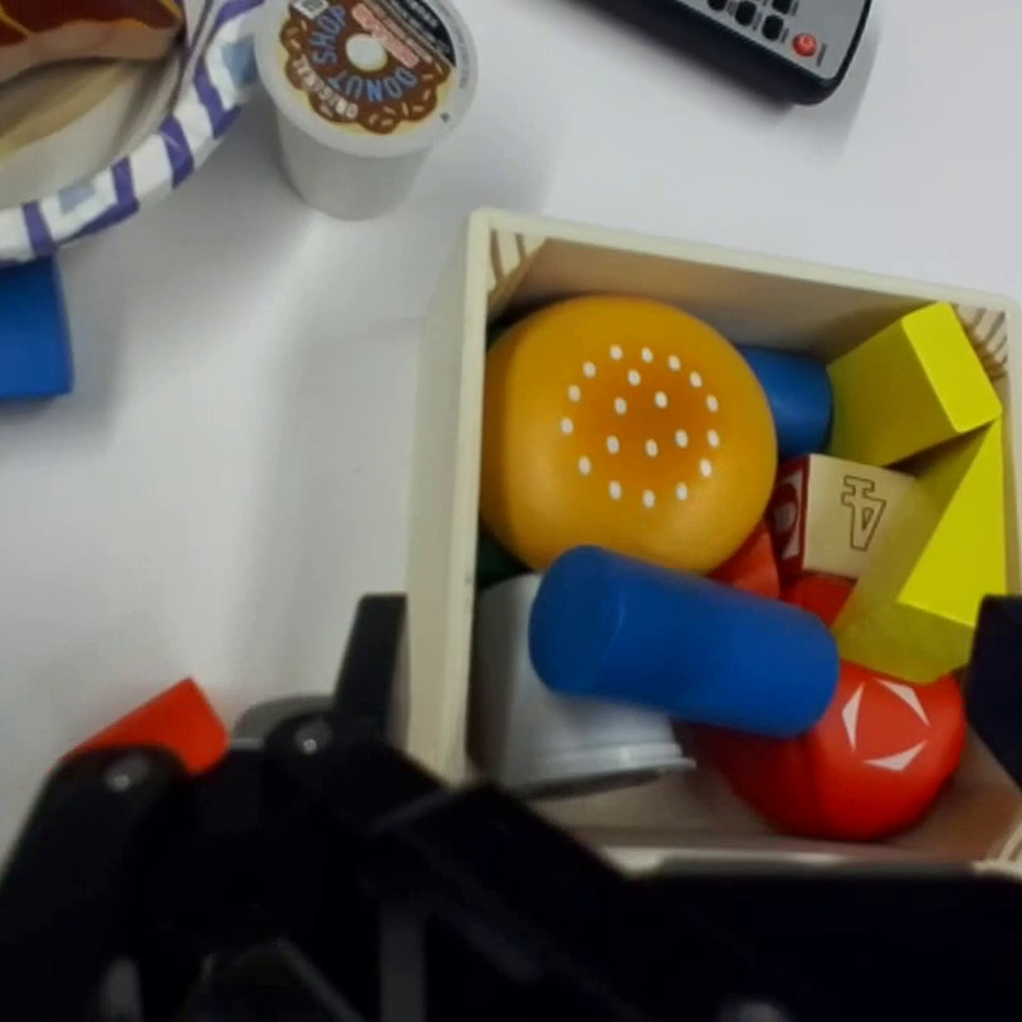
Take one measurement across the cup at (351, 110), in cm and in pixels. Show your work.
True size: about 4.3 cm
Endpoints: (276, 110), (466, 110)
Size in the image = 466 - 276 = 190 px
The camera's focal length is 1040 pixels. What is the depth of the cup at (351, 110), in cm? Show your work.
Distance = focal length * true size / size in the image = 1040 * 4.3 / 190 = 23.5 cm
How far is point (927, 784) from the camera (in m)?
0.236
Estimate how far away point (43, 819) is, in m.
0.100
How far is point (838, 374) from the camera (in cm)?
26.5
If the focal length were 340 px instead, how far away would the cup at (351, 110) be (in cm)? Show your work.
Distance = focal length * true size / size in the image = 340 * 4.3 / 190 = 7.7 cm
